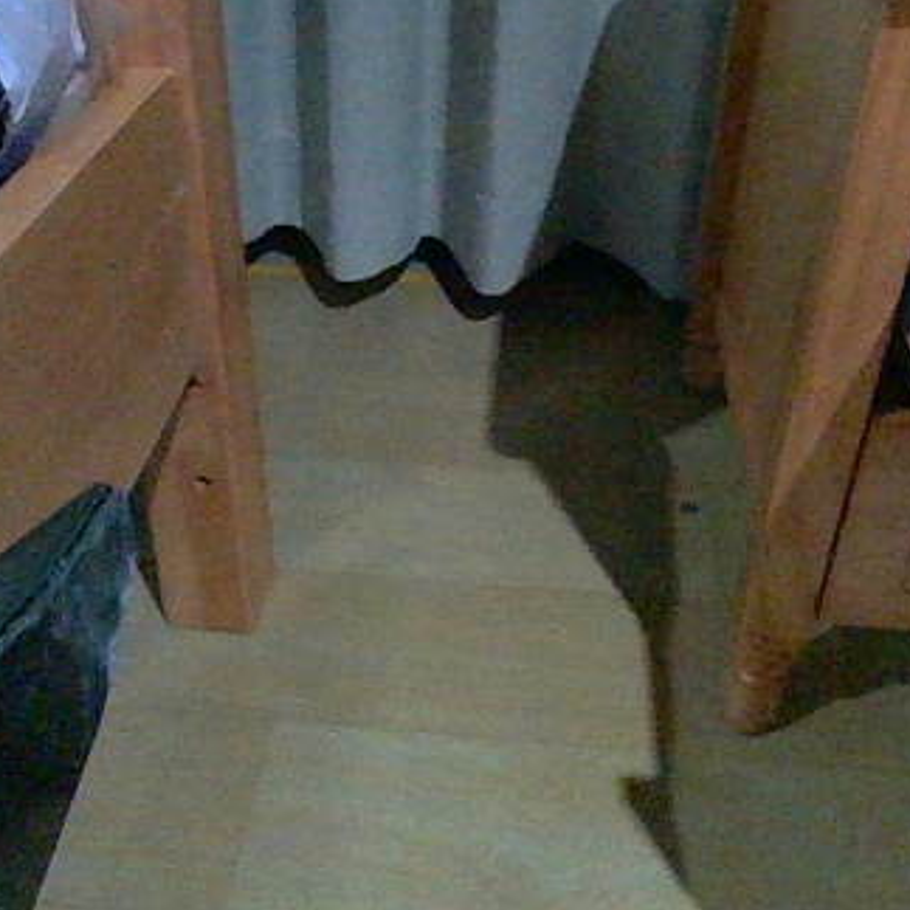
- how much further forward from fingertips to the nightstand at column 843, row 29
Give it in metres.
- About 0.407 m.
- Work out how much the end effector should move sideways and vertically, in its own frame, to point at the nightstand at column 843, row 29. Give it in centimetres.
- Shift 15.3 cm right and 7.5 cm down.
